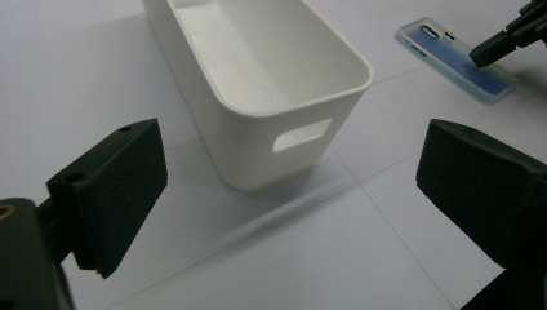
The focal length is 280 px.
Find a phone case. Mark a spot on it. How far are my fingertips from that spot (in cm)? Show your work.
Where the fingertips would meet: at (285, 143), depth ≈ 10.8 cm
Phone case: at (427, 40), depth ≈ 37.9 cm
Forward = object depth - fingertip depth = 37.9 - 10.8 = 27.1 cm
Right of the fingertips ≈ 20.5 cm
Down from the fingertips ≈ -15.1 cm
Straight-line distance = √(forward² + right² + down²) = √(27.1² + 20.5² + (-15.1)²) = 37.2 cm
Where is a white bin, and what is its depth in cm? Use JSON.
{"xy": [274, 78], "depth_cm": 27.5}
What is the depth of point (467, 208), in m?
0.075
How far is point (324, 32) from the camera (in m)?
0.192
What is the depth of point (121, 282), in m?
0.166
